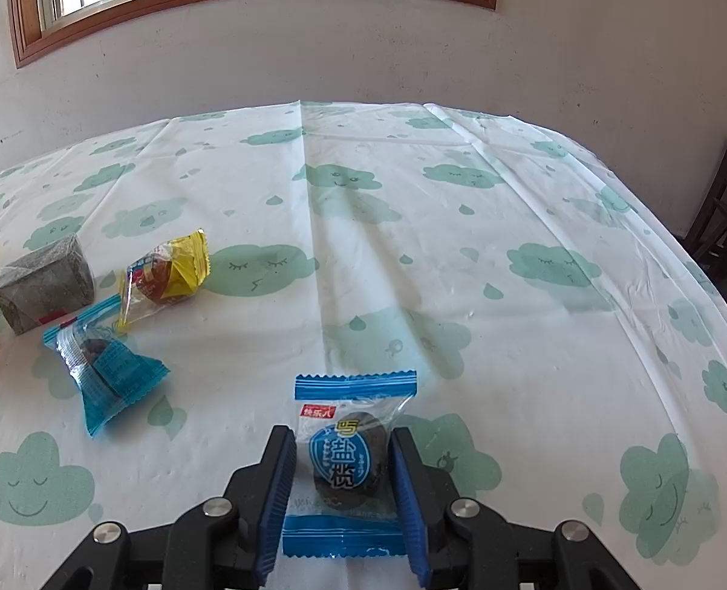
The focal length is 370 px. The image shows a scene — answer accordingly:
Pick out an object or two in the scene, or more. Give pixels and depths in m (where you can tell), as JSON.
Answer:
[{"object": "blue-and-clear wrapped dark candy", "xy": [346, 452]}, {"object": "grey block", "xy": [42, 283], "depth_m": 0.141}]

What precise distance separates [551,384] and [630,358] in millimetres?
64

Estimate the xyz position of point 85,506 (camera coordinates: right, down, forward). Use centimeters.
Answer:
(-10.3, 7.6, 9.2)

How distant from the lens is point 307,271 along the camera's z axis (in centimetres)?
19.2

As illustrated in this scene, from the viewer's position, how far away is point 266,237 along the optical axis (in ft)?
0.701

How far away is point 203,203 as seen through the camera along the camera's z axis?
244 mm

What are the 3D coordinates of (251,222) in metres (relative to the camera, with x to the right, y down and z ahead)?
(-0.070, -0.047, 0.226)

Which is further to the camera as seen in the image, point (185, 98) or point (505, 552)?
point (185, 98)

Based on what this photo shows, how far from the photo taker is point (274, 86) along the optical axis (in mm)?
962

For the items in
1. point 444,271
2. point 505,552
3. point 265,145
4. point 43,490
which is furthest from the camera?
point 265,145

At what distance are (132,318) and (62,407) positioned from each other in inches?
2.23

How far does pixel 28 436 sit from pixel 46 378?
0.033 meters

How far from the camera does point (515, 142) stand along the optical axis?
395 mm

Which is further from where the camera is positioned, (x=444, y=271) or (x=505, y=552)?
(x=444, y=271)

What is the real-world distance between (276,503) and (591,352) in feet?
0.547

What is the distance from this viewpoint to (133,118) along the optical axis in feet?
3.045

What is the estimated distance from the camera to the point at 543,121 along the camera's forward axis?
1106mm

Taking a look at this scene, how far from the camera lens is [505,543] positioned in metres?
0.059
